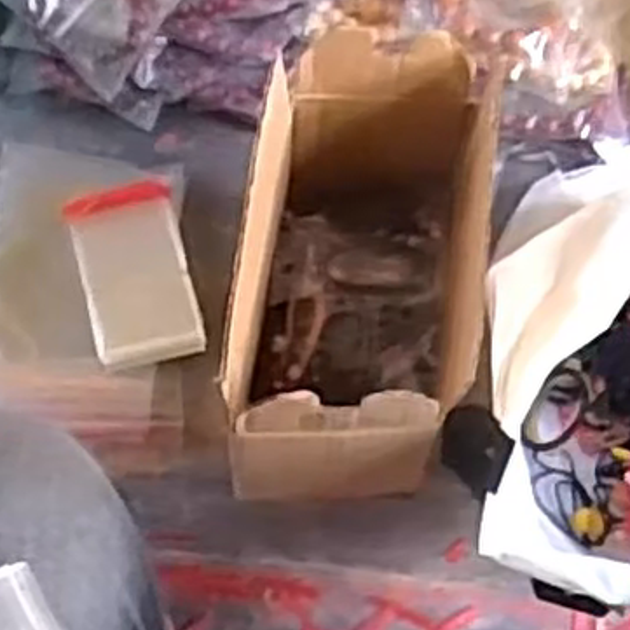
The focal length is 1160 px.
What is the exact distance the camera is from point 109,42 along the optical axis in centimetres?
74.5

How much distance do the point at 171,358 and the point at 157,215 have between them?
95 mm

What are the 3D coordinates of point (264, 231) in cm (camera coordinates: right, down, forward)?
(-2.5, -4.1, 57.6)

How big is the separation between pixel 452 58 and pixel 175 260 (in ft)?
0.73

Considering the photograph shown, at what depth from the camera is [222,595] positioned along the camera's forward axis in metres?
0.84

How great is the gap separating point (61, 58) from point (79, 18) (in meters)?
0.03

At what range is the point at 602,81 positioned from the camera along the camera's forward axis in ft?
2.48

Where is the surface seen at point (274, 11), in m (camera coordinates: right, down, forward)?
(-0.025, -0.193, 0.744)

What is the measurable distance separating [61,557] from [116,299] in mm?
333

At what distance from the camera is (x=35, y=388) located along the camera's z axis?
2.292 ft

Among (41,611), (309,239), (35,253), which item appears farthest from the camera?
(35,253)

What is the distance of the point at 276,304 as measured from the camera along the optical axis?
0.67 metres

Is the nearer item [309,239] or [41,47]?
[309,239]

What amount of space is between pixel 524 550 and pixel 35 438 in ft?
0.82

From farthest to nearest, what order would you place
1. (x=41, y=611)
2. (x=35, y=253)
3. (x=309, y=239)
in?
(x=35, y=253)
(x=309, y=239)
(x=41, y=611)

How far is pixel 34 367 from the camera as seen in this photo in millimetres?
705

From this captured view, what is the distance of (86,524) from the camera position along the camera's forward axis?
42.2 centimetres

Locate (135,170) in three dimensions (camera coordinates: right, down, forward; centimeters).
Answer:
(-11.6, -9.4, 76.0)

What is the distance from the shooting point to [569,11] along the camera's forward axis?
2.527ft

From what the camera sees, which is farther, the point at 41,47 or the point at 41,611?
the point at 41,47

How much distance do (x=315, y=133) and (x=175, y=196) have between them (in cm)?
12.8

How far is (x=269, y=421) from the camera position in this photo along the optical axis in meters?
0.54
